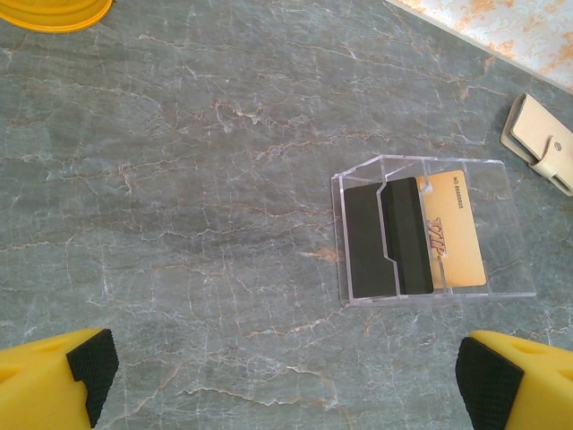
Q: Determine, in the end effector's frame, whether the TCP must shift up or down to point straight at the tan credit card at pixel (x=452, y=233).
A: down
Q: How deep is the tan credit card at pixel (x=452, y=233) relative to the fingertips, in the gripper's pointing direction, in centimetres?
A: 15.3 centimetres
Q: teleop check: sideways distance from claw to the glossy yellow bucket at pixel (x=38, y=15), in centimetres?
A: 17.3 centimetres to the left
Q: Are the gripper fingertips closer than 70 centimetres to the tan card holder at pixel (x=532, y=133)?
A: yes
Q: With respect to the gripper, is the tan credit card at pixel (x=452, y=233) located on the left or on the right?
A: right
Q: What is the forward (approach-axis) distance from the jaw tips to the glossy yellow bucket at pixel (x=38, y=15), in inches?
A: 8.1 inches
